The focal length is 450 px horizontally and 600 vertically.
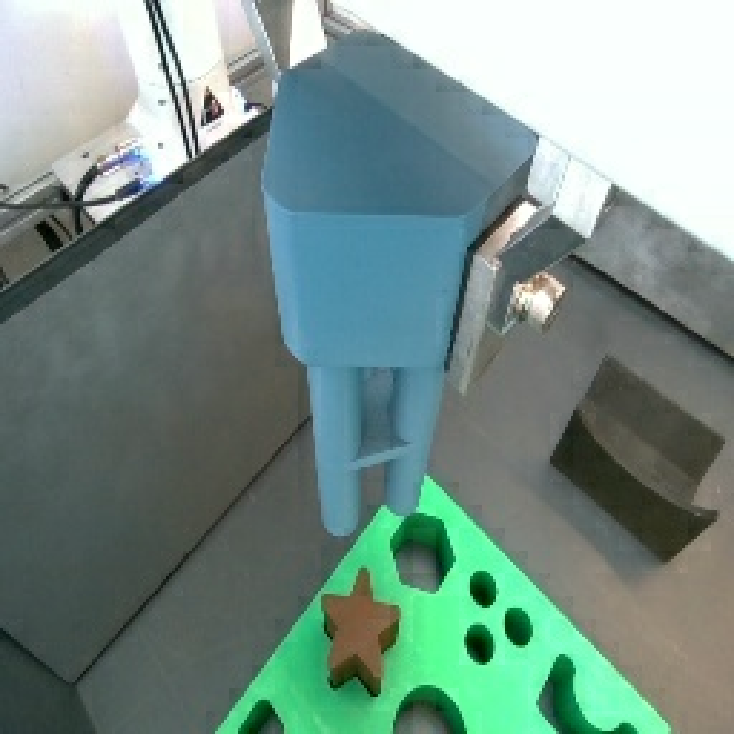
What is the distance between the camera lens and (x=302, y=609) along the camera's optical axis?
0.397m

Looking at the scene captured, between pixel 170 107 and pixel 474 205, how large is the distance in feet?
1.784

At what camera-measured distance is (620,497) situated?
40.9 cm

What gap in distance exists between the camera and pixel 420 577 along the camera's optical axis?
15.89 inches

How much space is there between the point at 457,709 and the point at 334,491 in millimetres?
201

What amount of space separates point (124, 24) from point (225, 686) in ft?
1.714

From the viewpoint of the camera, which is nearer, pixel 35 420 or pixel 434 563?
pixel 35 420

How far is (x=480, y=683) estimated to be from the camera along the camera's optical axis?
32.2 centimetres

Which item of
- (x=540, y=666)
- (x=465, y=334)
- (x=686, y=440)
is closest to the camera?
(x=465, y=334)

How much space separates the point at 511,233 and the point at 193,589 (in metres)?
0.390

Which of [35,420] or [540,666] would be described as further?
[35,420]

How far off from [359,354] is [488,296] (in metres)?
0.043

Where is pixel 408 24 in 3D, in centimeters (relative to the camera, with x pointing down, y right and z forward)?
(-4.7, 0.9, 8.1)

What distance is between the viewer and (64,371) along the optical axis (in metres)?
0.358

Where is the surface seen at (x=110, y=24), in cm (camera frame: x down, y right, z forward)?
(-44.6, -42.6, 76.4)

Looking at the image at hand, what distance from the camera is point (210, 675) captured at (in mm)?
374

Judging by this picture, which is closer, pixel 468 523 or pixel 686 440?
pixel 468 523

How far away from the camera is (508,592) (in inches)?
13.84

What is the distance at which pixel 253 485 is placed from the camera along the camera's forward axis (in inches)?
17.78

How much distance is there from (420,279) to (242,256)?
0.348 meters

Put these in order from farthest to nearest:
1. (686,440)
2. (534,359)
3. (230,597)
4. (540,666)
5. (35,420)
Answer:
(534,359), (686,440), (230,597), (35,420), (540,666)

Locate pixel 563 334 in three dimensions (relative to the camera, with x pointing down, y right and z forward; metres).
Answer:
(-0.033, 0.246, 0.535)

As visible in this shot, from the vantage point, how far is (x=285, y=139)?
12.2cm
